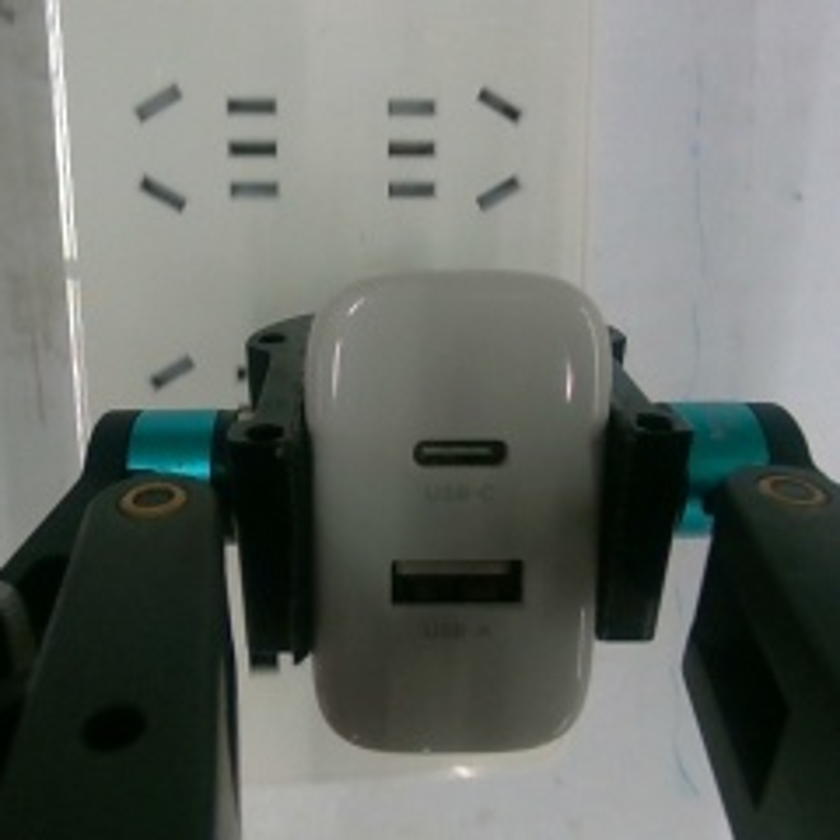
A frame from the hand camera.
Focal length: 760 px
1. Is the white charger at (x=456, y=358)'s width bigger than 0.05 m? Yes or no?
no
2. What distance is the white charger at (x=456, y=358) from the camera at?
0.089 m
3. I'd like the real length of the white charger at (x=456, y=358), please.
0.061 m
4. Can you measure the white power strip at (x=323, y=141) to the white charger at (x=456, y=358)?
0.049 m
5. Give me the depth of the white power strip at (x=323, y=141).
0.118 m
